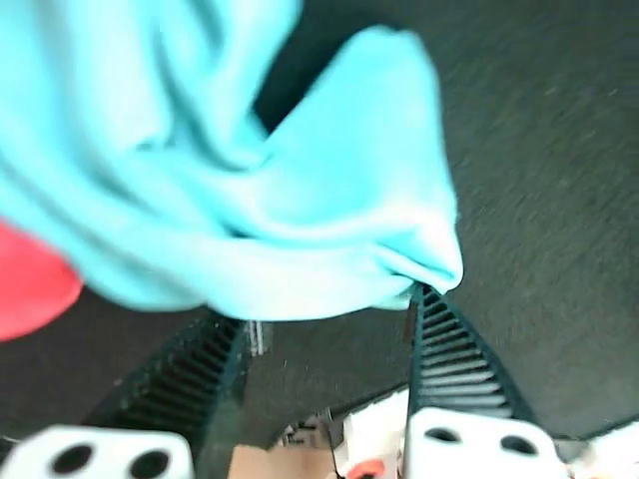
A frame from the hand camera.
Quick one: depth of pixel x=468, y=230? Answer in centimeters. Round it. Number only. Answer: 17
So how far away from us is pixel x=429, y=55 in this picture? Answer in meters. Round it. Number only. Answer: 0.13
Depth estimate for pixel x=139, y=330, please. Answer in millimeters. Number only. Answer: 181
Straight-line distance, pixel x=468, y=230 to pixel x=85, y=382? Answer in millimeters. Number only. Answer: 172
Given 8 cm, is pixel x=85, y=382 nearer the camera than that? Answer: no
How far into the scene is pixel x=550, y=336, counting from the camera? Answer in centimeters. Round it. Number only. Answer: 22
